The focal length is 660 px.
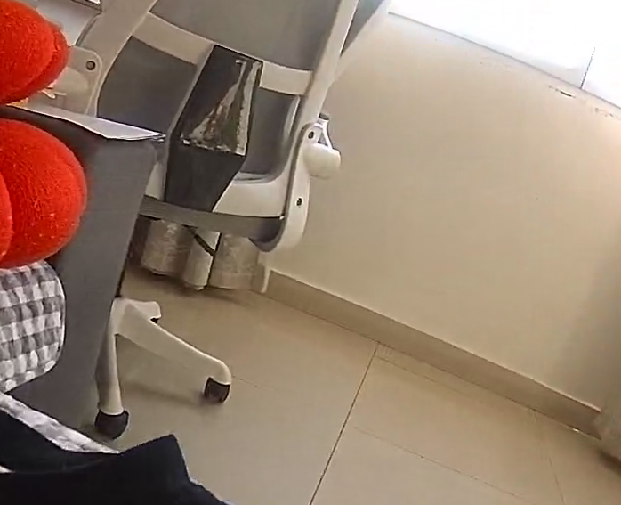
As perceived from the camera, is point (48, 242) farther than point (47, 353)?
No

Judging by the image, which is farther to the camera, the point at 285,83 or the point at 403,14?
the point at 403,14

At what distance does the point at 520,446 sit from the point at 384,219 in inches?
34.26

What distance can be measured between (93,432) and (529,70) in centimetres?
176.4

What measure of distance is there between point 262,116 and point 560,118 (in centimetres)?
133.2

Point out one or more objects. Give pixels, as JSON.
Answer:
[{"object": "white mesh office chair", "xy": [274, 20]}]

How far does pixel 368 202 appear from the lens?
2.231 metres

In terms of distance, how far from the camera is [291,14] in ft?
3.456

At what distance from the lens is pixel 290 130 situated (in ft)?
3.824

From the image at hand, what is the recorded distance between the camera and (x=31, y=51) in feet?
1.889

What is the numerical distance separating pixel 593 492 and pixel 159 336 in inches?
48.89

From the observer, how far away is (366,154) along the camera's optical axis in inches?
87.23

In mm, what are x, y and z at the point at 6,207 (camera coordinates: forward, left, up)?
(508, 248, 45)

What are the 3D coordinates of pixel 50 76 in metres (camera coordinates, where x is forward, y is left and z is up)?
(0.669, 0.277, 0.202)

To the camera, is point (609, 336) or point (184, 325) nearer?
point (184, 325)

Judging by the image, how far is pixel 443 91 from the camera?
2150 mm

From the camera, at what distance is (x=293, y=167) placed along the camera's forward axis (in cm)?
117.5

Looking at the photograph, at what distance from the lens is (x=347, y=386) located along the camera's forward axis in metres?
1.762
